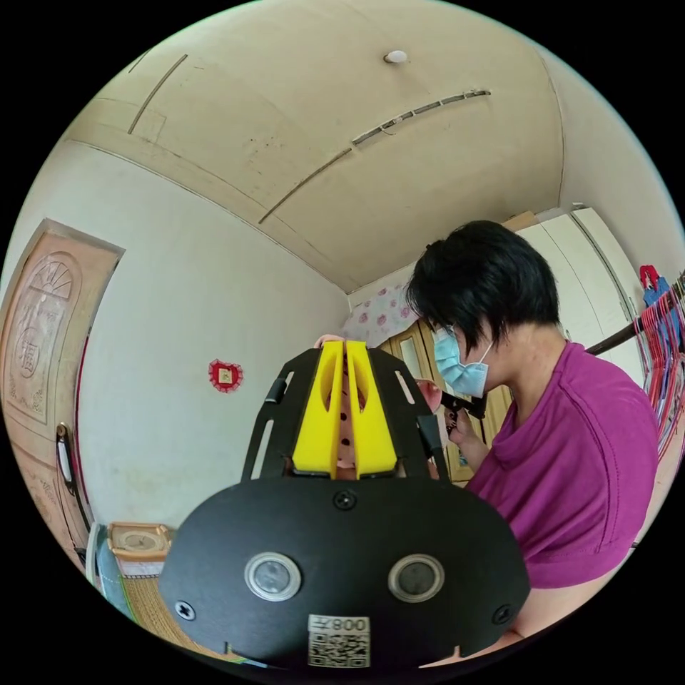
Q: Please report the distance between the lens and the surface at (190,321).
A: 1.36 m
Q: How far off is the surface at (429,187) from whoever took this picture?
A: 1.66 m
Q: Which object, the surface at (203,452) or the surface at (227,220), has more distance to the camera?
A: The surface at (227,220)
Q: How far away does the surface at (415,198) sit from the point where this was shot?
A: 1.82 m
Q: How far does the surface at (269,330) lie from the point of view of this shot?
A: 2.04 m
Q: From where this photo was taken, how far away is the surface at (334,186)?
A: 1.66 m
